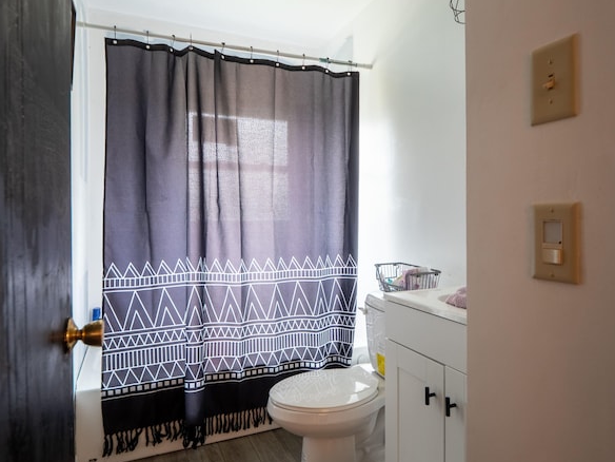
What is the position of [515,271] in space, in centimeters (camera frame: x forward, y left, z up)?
(64, -35, -7)

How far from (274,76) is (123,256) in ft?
4.05

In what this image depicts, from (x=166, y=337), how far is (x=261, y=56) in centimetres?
176

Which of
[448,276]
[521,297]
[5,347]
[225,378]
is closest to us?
[5,347]

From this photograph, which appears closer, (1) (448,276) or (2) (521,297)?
(2) (521,297)

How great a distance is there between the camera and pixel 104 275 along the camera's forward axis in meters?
1.84

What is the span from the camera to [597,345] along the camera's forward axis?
20.5 inches

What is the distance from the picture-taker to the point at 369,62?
228cm

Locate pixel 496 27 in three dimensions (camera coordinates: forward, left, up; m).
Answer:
(0.66, -0.33, 0.36)

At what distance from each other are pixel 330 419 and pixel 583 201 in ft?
4.09

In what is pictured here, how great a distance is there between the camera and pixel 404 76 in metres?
1.98

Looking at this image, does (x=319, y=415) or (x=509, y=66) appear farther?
(x=319, y=415)

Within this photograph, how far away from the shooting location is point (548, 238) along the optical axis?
1.90ft

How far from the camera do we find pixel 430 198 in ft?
5.91

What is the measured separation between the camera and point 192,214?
77.5 inches

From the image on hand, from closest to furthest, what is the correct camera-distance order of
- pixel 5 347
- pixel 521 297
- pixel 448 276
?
pixel 5 347 < pixel 521 297 < pixel 448 276

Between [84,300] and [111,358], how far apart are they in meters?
0.44

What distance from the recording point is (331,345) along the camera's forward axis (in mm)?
2300

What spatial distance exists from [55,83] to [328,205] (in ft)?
5.57

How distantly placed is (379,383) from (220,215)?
113 centimetres

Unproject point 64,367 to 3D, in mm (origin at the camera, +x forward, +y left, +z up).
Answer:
(714, 440, -247)

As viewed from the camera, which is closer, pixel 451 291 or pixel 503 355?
pixel 503 355

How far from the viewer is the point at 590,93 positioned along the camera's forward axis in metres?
0.52
